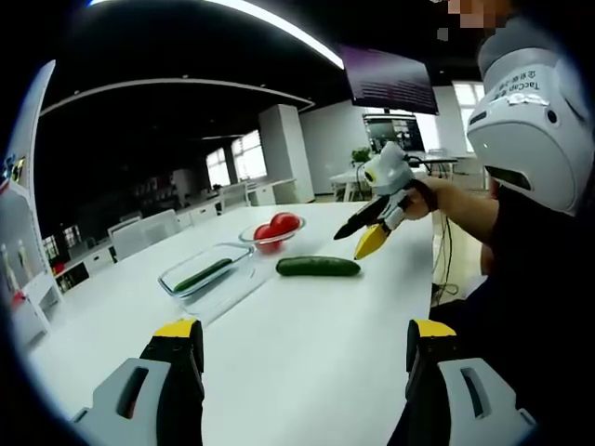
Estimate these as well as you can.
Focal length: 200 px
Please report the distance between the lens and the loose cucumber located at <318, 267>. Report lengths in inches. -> 13.4 inches
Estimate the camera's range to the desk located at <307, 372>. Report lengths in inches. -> 6.4 inches
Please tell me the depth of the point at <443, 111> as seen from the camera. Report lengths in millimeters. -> 2846 millimeters
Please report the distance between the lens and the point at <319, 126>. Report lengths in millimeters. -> 4553 millimeters
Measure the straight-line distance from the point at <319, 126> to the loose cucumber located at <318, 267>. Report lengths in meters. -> 4.955 meters
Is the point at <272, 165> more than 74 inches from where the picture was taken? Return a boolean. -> true
